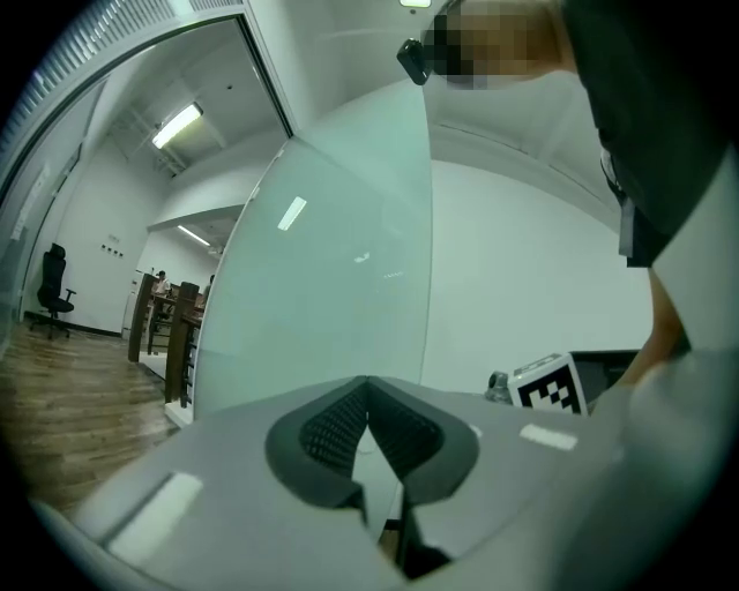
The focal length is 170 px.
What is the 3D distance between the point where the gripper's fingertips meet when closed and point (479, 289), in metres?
0.76

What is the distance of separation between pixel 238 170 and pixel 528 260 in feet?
8.80

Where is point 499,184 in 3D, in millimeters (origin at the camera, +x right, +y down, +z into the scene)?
(796, -670, 820)

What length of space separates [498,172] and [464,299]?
924mm

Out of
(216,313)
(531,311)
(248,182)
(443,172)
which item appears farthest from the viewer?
(248,182)

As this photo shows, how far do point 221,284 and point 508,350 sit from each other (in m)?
1.14

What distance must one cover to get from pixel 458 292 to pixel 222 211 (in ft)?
7.09

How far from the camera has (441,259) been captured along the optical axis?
752 millimetres

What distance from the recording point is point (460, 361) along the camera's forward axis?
2.104 ft

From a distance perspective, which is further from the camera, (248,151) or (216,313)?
(248,151)

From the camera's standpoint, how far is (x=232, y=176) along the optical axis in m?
1.42

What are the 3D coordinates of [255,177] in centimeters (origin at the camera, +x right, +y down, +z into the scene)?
(-112.4, -114.6, 135.2)

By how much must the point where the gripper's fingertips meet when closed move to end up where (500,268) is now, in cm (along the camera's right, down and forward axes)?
(61.1, -17.0, 59.8)

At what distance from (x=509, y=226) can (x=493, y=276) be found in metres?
0.33

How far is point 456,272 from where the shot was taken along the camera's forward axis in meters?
0.73

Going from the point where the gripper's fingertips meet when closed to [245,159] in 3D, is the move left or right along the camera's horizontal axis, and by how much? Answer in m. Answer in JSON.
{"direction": "left", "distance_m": 1.457}

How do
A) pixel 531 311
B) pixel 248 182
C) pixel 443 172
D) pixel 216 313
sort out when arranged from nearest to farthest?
pixel 216 313 < pixel 531 311 < pixel 443 172 < pixel 248 182

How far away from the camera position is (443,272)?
735 mm

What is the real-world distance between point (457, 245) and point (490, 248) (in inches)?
6.71

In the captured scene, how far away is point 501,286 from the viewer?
2.259 feet

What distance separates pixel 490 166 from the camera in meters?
0.84

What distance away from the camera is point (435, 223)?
798mm

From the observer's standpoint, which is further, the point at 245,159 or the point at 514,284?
the point at 245,159

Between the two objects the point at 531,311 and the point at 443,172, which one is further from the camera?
the point at 443,172

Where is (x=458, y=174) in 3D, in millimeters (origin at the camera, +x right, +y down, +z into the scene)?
(534, -708, 858)

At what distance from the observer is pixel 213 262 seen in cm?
310.1
